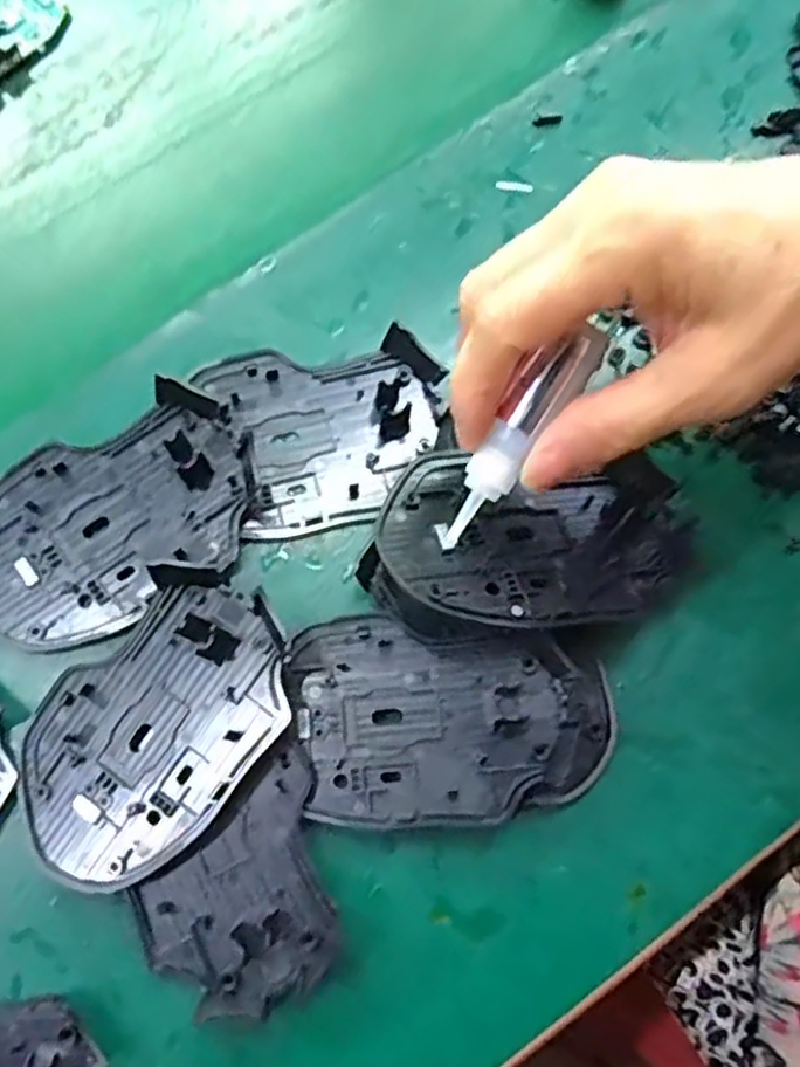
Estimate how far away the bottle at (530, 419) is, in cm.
25.7
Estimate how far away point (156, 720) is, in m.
0.270
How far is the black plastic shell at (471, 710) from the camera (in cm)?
28.1
